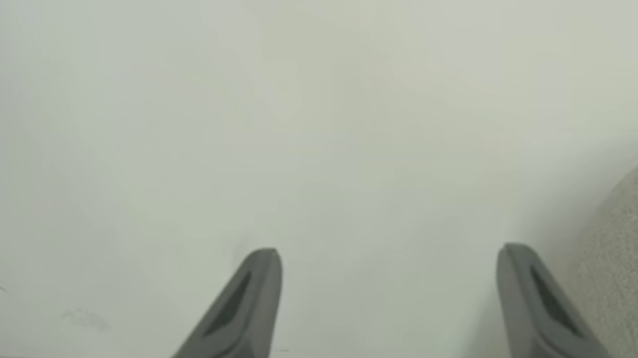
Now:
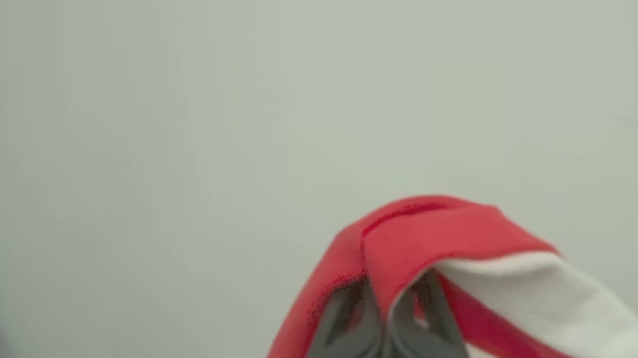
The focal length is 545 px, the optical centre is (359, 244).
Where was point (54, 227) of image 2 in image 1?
out of view
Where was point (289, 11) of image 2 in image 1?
out of view
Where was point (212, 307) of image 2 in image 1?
out of view
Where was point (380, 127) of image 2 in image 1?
out of view
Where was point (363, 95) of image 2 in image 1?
out of view
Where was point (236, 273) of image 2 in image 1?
out of view
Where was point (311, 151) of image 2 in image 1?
out of view
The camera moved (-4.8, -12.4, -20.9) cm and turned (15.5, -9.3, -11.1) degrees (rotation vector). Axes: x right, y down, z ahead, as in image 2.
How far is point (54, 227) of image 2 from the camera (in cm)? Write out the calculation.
In image 1: out of view, so can't triangulate
Estimated depth ≈ 71.9 cm
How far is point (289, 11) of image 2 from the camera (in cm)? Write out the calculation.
In image 1: out of view, so can't triangulate
Estimated depth ≈ 50.2 cm
